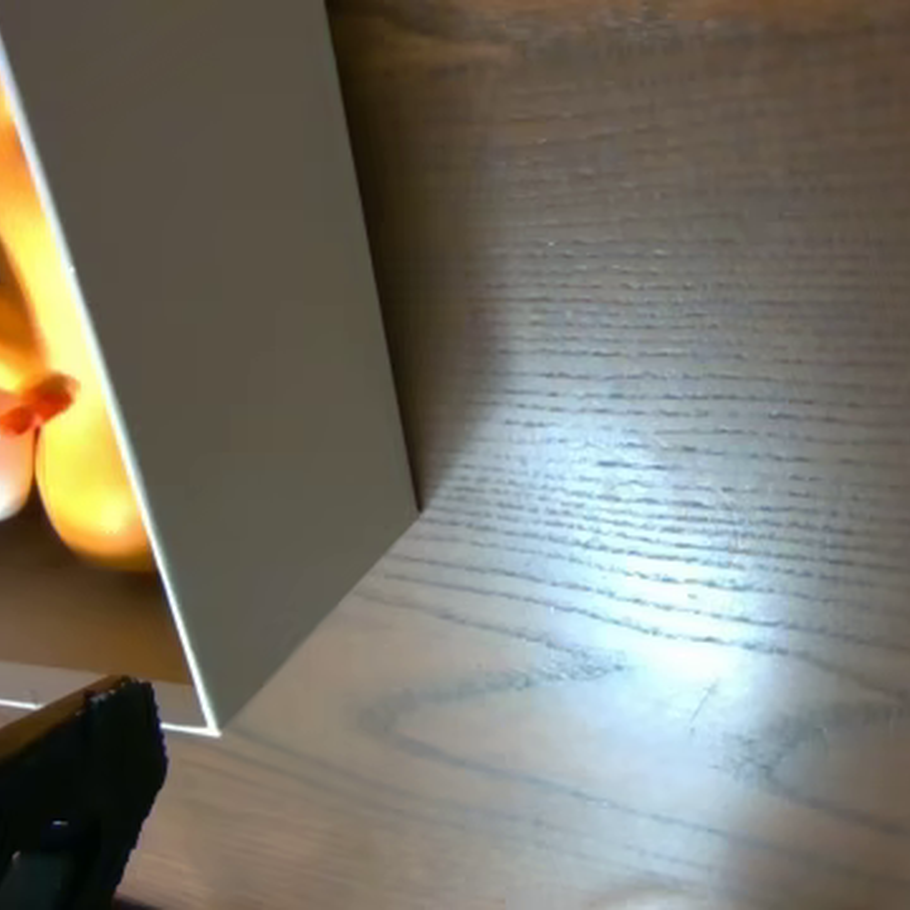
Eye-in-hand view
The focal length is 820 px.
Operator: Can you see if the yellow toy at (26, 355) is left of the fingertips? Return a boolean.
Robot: True
